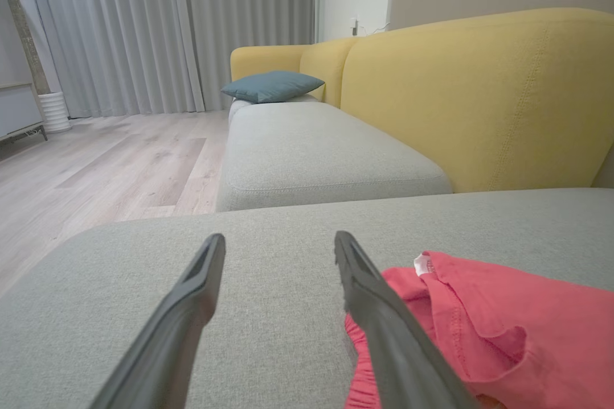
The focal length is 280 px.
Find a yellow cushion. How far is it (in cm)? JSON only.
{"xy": [499, 90], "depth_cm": 55.3}
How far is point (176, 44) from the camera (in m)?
3.120
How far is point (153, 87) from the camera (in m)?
3.317
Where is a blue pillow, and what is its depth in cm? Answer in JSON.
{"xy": [277, 86], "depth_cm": 157.6}
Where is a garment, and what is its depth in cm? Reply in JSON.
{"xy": [558, 317], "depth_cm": 16.1}
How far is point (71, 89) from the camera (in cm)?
322.2
